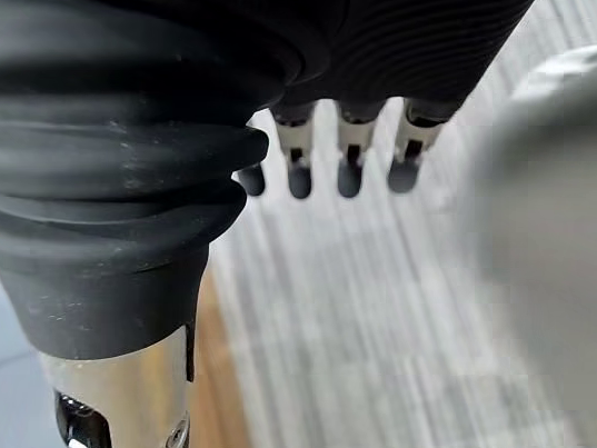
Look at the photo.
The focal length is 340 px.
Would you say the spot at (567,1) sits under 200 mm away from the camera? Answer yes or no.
No
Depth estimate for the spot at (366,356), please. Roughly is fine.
606 mm
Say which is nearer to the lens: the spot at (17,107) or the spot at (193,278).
The spot at (17,107)
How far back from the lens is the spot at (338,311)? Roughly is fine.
627 mm
